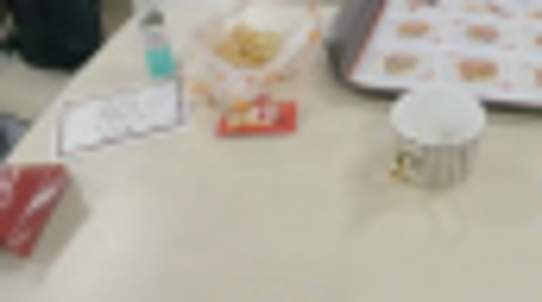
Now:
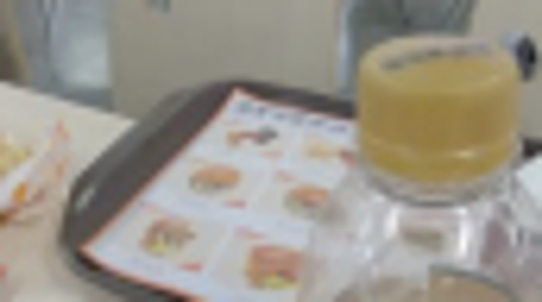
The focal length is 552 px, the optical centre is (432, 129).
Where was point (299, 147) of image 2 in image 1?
[459, 5]
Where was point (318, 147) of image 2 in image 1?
[471, 4]
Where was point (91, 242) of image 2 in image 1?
[351, 74]
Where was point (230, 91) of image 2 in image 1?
out of view
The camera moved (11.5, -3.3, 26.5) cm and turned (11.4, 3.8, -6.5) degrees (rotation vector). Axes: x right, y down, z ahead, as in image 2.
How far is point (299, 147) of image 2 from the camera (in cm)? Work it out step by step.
Same point in image 1: (459, 5)
Lens distortion: small
Without the rotation = (459, 5) rotated by (-11.4, -3.8, 6.5) degrees = (429, 118)
Shift in x = 429 - 299 = 130 px
Pixels from centre = 429 - 432 = -3 px
Depth = (focal length * move right - pixels from centre * move ahead) / shift = (552 * 11.5 - (-3) * 26.5) / 130 = (6348 - (-79.5)) / 130 = 6427.5 / 130 = 49.4 cm
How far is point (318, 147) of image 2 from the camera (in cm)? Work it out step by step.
Same point in image 1: (471, 4)
Lens distortion: small
Without the rotation = (471, 4) rotated by (-11.4, -3.8, 6.5) degrees = (441, 119)
Shift in x = 441 - 318 = 123 px
Pixels from centre = 441 - 432 = 9 px
Depth = (focal length * move right - pixels from centre * move ahead) / shift = (552 * 11.5 - 9 * 26.5) / 123 = (6348 - 238.5) / 123 = 6109.5 / 123 = 49.7 cm
